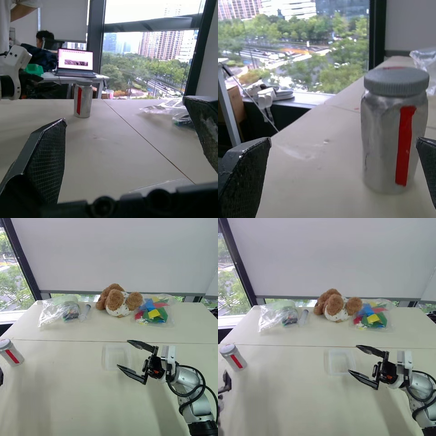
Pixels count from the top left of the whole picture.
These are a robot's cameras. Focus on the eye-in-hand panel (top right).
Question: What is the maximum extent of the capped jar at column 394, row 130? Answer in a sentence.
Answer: The length of the capped jar at column 394, row 130 is about 10.6 cm.

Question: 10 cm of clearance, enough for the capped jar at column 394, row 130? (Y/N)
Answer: Y

